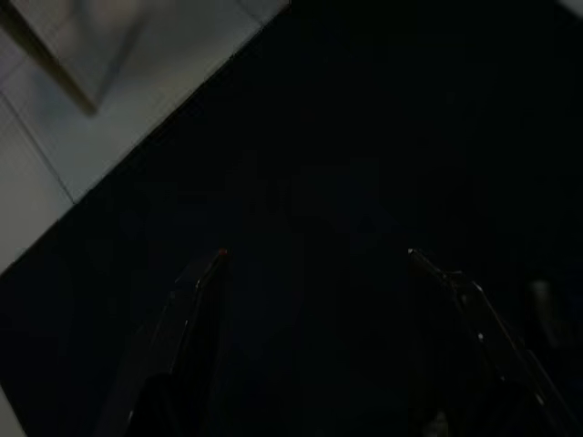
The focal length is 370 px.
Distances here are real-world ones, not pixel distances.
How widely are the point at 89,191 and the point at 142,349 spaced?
0.892 meters

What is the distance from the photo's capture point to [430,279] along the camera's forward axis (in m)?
0.096

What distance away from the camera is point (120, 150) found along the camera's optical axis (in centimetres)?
85.4

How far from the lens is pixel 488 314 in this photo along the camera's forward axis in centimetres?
7.7

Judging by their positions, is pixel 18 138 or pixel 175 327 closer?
pixel 175 327

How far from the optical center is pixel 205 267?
91 mm

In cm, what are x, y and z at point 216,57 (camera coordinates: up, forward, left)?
(38.1, 84.5, 17.4)

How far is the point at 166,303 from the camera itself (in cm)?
8.0

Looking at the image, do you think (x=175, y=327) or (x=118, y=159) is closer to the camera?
(x=175, y=327)

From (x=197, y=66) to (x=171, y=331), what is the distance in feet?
2.939

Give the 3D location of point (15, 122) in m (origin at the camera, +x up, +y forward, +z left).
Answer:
(0.265, 0.969, 0.747)

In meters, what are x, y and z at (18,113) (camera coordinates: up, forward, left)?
(0.290, 0.972, 0.739)

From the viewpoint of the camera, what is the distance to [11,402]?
76.4 centimetres

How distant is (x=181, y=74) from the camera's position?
0.866 metres

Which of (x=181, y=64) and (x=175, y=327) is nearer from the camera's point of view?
(x=175, y=327)

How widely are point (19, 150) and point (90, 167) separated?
257 millimetres

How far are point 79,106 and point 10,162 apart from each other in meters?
0.306

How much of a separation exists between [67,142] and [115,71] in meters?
0.217

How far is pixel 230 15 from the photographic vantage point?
85.4 cm

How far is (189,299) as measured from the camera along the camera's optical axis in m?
0.081

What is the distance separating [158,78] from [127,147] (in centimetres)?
18.8
